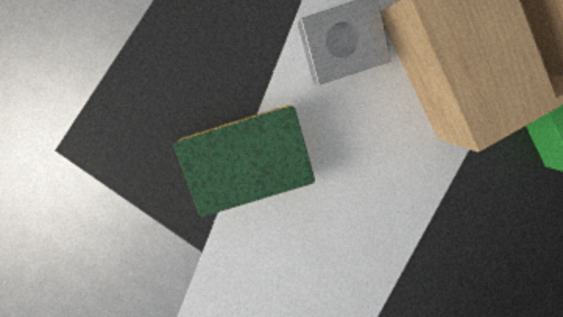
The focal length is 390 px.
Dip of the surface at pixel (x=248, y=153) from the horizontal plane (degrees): 0 deg
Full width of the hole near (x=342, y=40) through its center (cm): 2.8 cm
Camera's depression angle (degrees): 78 deg
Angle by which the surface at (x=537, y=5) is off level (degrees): 90 deg
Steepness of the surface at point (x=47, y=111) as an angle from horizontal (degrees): 0 deg
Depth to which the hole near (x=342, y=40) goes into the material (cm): 1.1 cm
